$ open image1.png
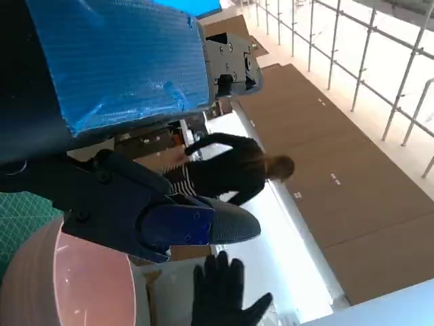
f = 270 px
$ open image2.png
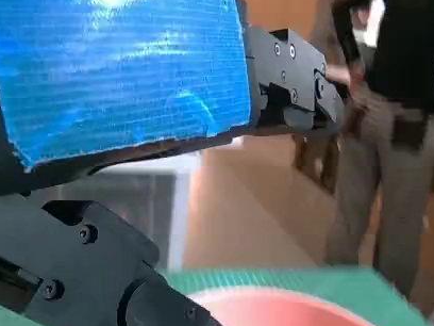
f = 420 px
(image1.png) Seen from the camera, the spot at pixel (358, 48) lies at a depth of 10.6ft.
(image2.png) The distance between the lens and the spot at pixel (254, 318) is 1.1ft.
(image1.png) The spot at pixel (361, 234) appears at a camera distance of 6.1ft.
